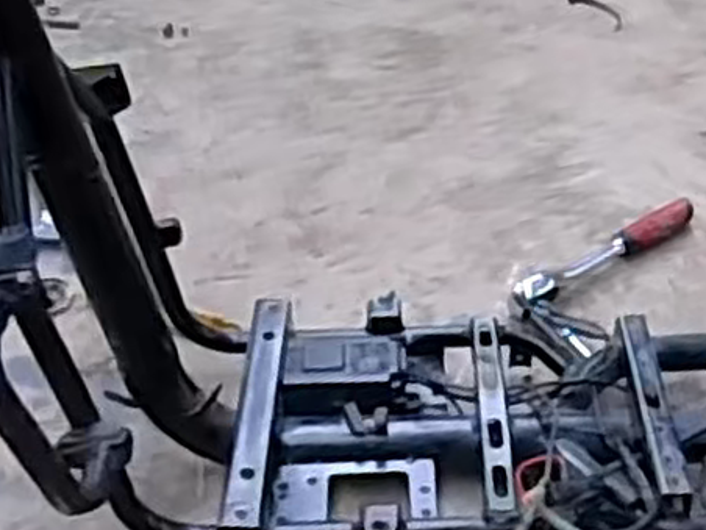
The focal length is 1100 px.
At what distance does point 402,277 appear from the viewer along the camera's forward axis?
1035 millimetres

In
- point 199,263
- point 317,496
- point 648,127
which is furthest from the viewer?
point 648,127

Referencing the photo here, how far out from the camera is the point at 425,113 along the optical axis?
125.4cm

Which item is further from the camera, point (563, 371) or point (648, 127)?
point (648, 127)

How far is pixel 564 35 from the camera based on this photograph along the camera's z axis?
54.42 inches

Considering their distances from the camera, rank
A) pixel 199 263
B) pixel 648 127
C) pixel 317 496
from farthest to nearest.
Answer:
pixel 648 127 > pixel 199 263 > pixel 317 496

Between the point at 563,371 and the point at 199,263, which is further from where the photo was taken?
the point at 199,263

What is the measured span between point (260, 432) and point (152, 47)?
0.660 meters

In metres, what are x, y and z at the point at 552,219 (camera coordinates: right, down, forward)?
(0.201, -0.046, 1.096)

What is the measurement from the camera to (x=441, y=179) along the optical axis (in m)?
1.150

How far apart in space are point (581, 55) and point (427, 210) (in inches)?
15.14

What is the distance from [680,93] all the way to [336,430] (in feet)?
2.223

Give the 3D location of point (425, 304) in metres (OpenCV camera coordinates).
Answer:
(0.067, 0.036, 1.013)

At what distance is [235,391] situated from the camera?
2.901 ft

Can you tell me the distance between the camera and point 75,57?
4.261 ft

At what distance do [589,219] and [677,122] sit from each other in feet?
0.748

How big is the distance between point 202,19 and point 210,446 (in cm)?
72.3

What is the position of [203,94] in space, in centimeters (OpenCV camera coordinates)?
(-16.8, -19.4, 126.8)

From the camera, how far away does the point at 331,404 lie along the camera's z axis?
873 mm

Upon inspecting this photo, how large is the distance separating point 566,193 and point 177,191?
0.397 metres

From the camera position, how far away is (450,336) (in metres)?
0.914

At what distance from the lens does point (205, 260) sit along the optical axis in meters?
1.038

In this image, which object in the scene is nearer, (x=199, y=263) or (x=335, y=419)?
(x=335, y=419)
